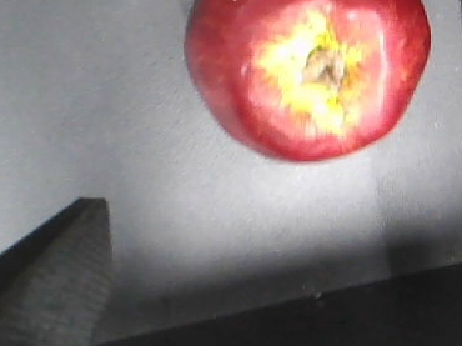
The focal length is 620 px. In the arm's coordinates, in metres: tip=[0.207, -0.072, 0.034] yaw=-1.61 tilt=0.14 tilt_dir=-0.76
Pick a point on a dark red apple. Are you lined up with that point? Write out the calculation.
Dark red apple: at (307, 45)
Where the gripper would land: (287, 145)
Gap right in the image ≈ 0.005 m
Gap up in the image ≈ 0.028 m
Image right, in the arm's axes = (cos(yaw), sin(yaw)) = (cos(-1.61), sin(-1.61)) = (-0.039, -0.999)
Image up, in the arm's axes = (-sin(yaw), cos(yaw)) = (0.999, -0.039)
Move = gap right × image right + gap up × image up = 0.005 × (-0.039, -0.999) + 0.028 × (0.999, -0.039) = (0.028, -0.006) m
Target = tip + move = (0.207, -0.072) + (0.028, -0.006) = (0.235, -0.078) m
Distance to move = √(0.028² + (-0.006)²) = 0.029 m
Lined up (within 0.02 m)? 0.029 ≥ 0.02, so no
